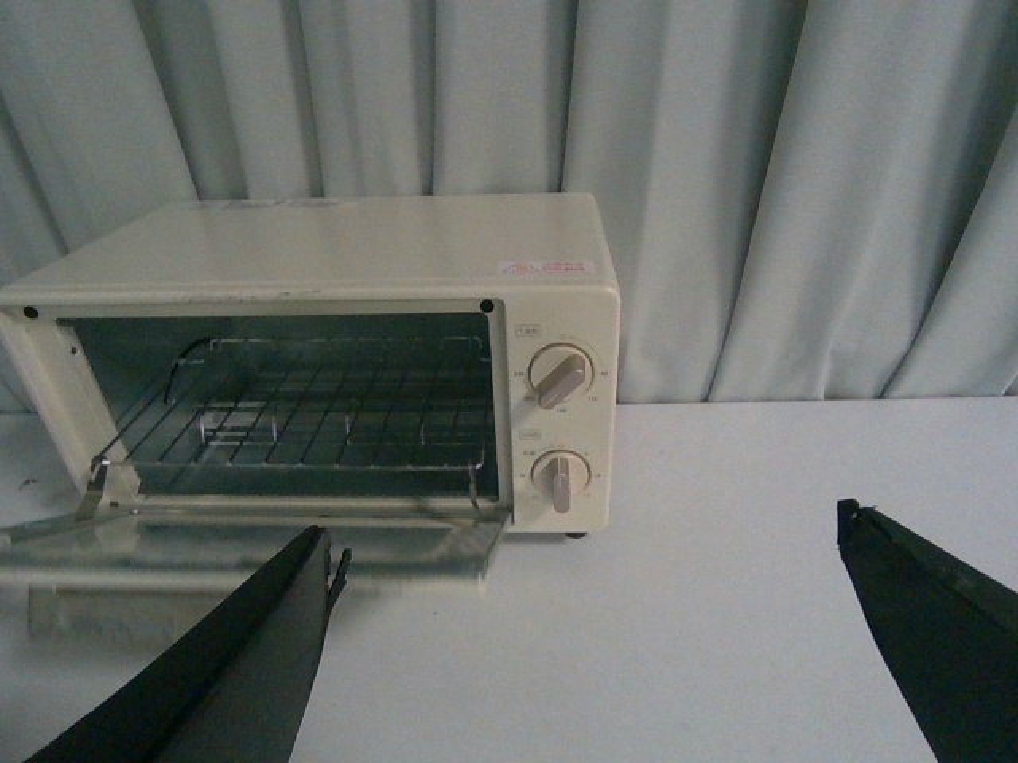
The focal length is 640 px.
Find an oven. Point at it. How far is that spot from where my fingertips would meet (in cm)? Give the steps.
Where the fingertips would meet: pixel (559, 531), depth ≈ 10.0 cm
Oven: pixel (384, 372), depth ≈ 51.6 cm
Ahead = object depth − fingertip depth = 51.6 − 10.0 = 41.6 cm
Right of the fingertips ≈ -11.0 cm
Down from the fingertips ≈ -3.6 cm
Straight-line distance = √(ahead² + right² + down²) = √(41.6² + (-11.0)² + (-3.6)²) = 43.2 cm
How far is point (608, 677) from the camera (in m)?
0.34
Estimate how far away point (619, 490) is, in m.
0.48
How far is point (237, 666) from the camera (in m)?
0.07
